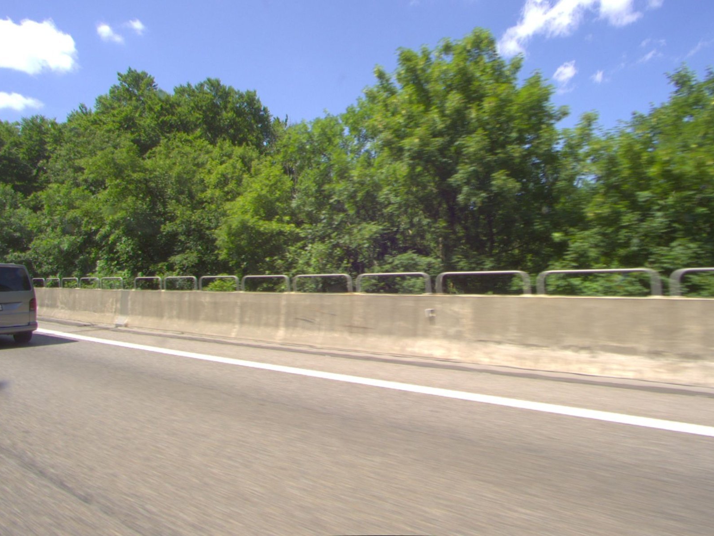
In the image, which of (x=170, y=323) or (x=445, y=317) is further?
(x=170, y=323)

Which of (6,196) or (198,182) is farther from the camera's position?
(6,196)

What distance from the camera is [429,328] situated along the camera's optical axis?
8.19 metres

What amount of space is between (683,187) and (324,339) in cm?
869

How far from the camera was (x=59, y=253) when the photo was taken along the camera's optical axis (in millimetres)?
33763

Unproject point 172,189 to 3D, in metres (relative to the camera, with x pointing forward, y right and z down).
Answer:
(26.20, -10.69, -4.36)

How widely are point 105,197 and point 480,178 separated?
2338cm

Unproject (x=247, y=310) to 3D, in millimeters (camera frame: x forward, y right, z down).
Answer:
(11273, -2756, 1032)

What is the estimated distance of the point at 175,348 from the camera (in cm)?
998

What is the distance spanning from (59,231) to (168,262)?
12318mm

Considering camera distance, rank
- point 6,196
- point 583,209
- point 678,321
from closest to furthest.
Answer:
point 678,321 → point 583,209 → point 6,196

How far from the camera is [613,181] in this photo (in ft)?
39.7

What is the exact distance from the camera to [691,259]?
9.69m

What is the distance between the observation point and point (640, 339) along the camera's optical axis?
6183mm

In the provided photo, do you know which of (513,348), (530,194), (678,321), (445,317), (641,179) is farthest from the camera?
(530,194)

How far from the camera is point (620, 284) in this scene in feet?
32.3

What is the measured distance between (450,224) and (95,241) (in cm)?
3142

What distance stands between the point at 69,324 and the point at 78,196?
742 inches

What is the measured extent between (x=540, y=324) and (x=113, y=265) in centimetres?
3082

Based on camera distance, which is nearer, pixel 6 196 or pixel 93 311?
pixel 93 311

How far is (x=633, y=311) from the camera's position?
6275 mm

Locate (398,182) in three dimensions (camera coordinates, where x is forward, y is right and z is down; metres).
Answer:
(16.82, 1.61, -3.15)

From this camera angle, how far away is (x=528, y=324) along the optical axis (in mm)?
7132
